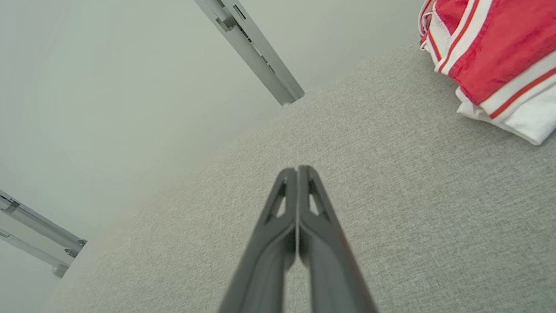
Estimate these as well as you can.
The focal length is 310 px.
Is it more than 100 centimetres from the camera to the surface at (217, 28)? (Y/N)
N.
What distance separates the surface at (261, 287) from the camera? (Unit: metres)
0.064 metres.
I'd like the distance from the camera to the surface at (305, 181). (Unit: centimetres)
9.7 centimetres.
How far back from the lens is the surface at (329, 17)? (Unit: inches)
26.4 inches.
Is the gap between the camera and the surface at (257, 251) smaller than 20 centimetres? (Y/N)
Y.
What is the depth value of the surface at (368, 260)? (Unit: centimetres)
21.2 centimetres.
